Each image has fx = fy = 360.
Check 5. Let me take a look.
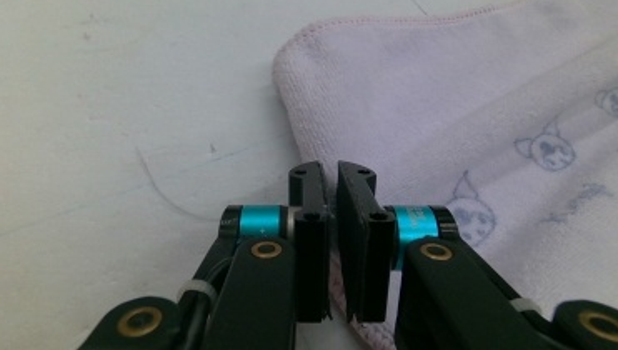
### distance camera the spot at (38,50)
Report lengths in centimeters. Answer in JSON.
{"result_cm": 13.1}

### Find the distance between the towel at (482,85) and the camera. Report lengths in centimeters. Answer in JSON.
{"result_cm": 16.0}

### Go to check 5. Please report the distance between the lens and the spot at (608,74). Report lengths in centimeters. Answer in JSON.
{"result_cm": 17.8}

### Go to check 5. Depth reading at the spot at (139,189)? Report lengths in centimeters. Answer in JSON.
{"result_cm": 11.2}

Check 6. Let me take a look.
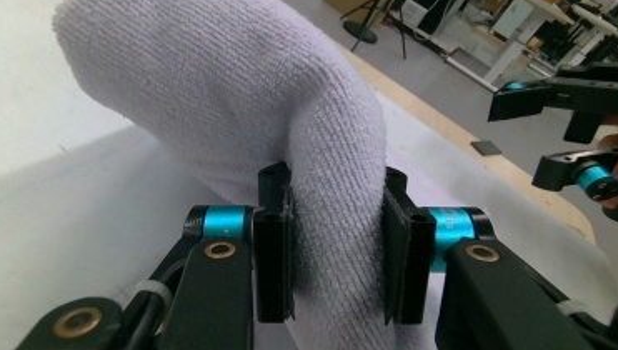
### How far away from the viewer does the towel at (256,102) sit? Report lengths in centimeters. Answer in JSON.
{"result_cm": 8.7}

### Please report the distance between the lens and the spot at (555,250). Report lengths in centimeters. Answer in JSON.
{"result_cm": 29.1}

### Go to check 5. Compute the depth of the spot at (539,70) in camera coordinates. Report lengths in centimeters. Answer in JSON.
{"result_cm": 17.3}

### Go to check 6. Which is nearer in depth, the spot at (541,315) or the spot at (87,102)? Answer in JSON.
{"result": "spot at (541,315)"}

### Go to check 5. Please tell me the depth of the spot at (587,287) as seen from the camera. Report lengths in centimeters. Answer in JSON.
{"result_cm": 10.5}

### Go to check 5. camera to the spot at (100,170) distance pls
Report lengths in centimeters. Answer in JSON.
{"result_cm": 11.2}

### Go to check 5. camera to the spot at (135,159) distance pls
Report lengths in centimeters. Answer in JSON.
{"result_cm": 11.6}

